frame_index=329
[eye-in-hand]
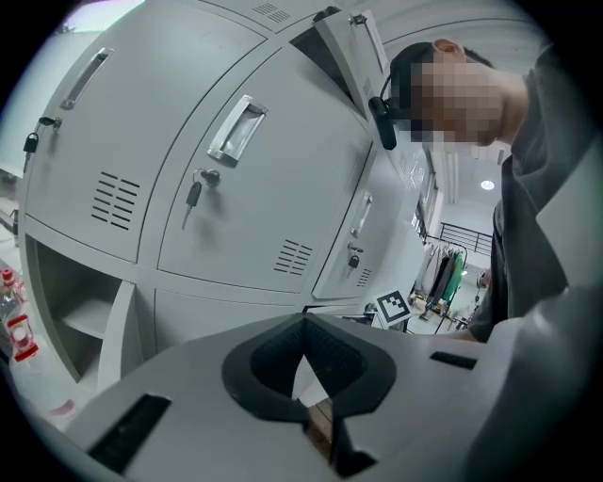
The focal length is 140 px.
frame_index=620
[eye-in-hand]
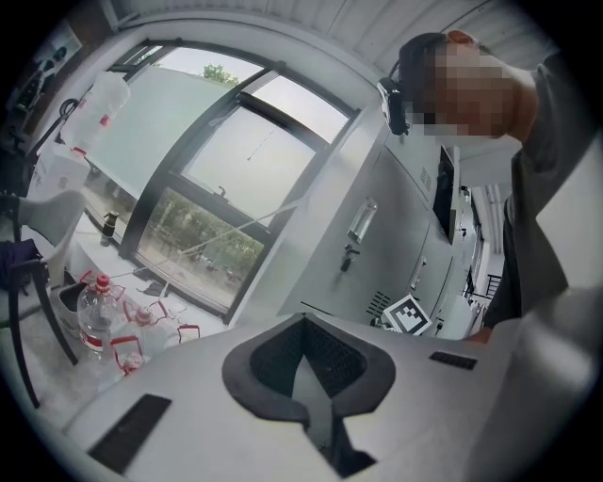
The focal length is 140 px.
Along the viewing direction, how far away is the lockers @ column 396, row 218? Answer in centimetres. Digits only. 33.2
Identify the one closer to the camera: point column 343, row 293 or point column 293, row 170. point column 343, row 293
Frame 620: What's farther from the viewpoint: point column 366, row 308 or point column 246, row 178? point column 246, row 178
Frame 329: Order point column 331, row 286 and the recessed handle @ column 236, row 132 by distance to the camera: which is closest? recessed handle @ column 236, row 132
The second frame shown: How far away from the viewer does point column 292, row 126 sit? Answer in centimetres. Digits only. 93.6
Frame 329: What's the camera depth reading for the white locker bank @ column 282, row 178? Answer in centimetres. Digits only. 21.3
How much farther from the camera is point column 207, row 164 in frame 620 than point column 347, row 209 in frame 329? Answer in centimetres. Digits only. 48.4
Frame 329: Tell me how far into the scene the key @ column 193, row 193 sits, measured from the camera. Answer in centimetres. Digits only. 12.5
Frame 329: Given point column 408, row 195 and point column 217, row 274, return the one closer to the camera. point column 217, row 274
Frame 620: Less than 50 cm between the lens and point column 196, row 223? No.
